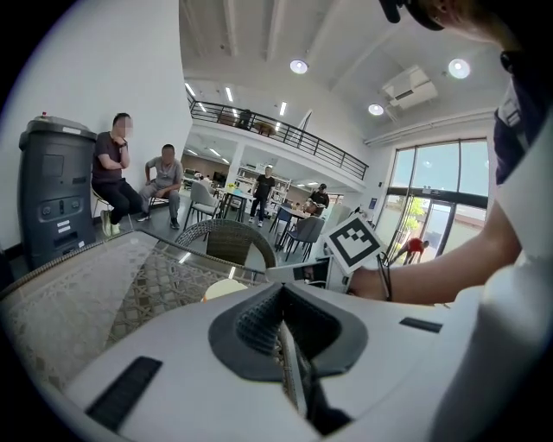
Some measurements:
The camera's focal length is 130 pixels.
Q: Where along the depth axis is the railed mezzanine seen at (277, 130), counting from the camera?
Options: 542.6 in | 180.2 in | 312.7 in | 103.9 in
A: 180.2 in
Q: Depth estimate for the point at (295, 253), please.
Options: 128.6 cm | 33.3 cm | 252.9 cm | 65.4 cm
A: 252.9 cm
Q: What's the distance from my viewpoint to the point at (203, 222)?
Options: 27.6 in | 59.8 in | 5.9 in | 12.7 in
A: 27.6 in
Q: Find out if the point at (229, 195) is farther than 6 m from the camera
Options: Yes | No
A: No
